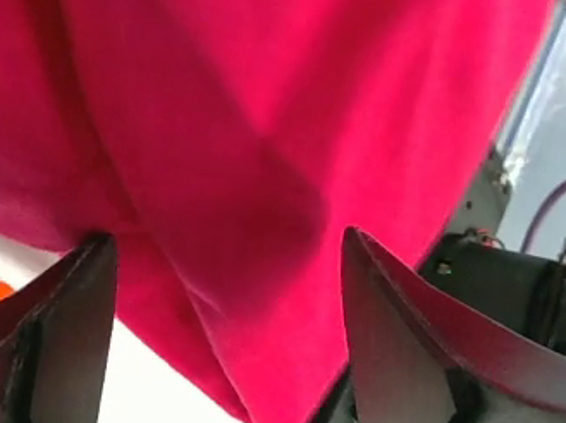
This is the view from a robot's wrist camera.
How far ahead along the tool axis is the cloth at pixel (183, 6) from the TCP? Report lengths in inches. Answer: 0.7 inches
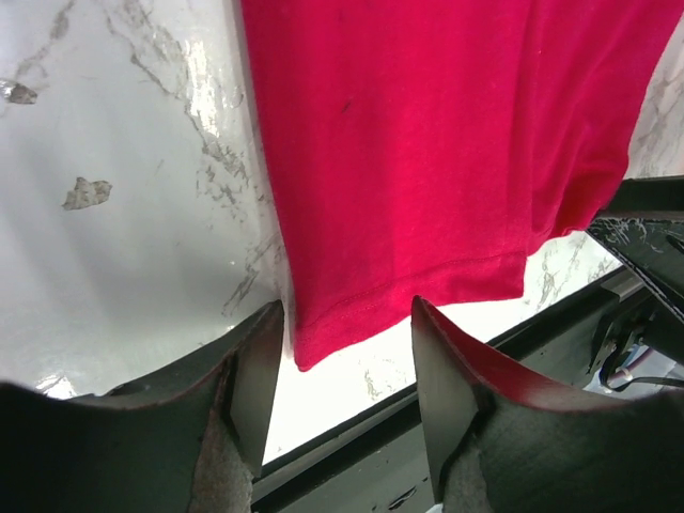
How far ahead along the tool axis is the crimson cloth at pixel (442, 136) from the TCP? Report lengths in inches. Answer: 2.0 inches
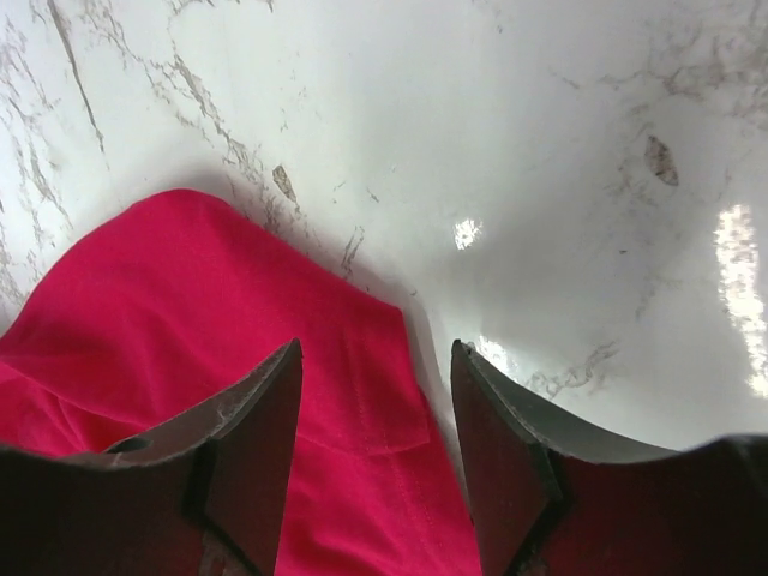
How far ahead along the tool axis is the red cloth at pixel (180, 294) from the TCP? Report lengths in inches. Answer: 2.3 inches
